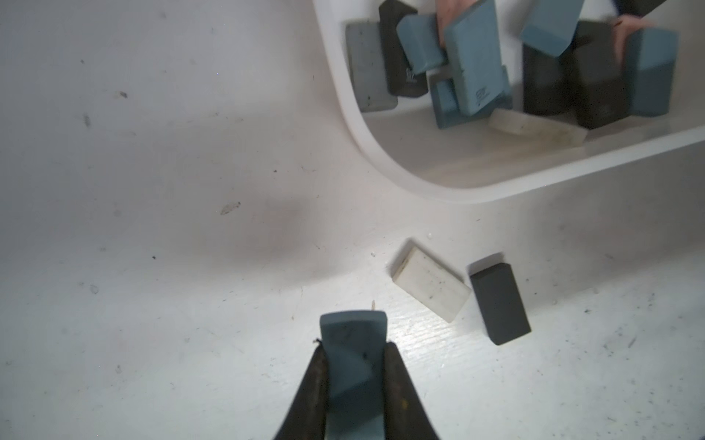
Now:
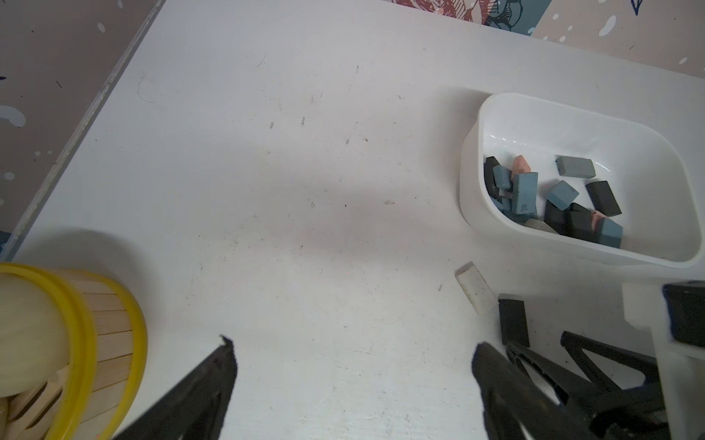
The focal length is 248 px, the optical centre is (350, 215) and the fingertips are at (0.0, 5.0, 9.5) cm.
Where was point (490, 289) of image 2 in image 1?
[451, 273]
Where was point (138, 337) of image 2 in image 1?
out of view
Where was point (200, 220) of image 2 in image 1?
out of view
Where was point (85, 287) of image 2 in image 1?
out of view
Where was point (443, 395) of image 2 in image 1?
out of view
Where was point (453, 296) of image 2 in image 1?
[399, 309]
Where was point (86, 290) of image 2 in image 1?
out of view
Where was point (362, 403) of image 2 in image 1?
out of view
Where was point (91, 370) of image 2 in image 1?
out of view
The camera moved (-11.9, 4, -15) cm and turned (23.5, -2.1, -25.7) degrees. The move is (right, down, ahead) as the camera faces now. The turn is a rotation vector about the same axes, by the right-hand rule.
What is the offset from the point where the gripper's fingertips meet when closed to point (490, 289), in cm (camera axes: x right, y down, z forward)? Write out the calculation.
In image 1: (451, 273)
Lens distortion: small
Corrected for the turn = (451, 273) rotated by (-23.5, 2.1, 25.7) degrees = (418, 455)
Parallax in y = 455 − 289 = 166 px
Pixels from centre = 455 − 215 = 240 px
Depth = (focal length × move down − pixels from centre × move ahead) ÷ parallax = (248 × 4 − 240 × (-15)) ÷ 166 = (992 − (-3600)) ÷ 166 = 4592 ÷ 166 = 27.7 cm
Right of the camera ≈ 15.6 cm
Down from the camera ≈ 7.8 cm
Offset = (right, down, depth) − fingertips = (15.6, 7.8, 27.7) − (0.0, 5.0, 9.5) = (15.6, 2.8, 18.2) cm
Between the fingers? no
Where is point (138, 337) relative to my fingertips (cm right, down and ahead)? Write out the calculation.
In image 1: out of view, so can't triangulate
Estimated depth ≈ 22.3 cm
Right of the camera ≈ -19.2 cm
Down from the camera ≈ 10.3 cm
Offset = (right, down, depth) − fingertips = (-19.2, 10.3, 22.3) − (0.0, 5.0, 9.5) = (-19.2, 5.3, 12.8) cm
Between the fingers? no
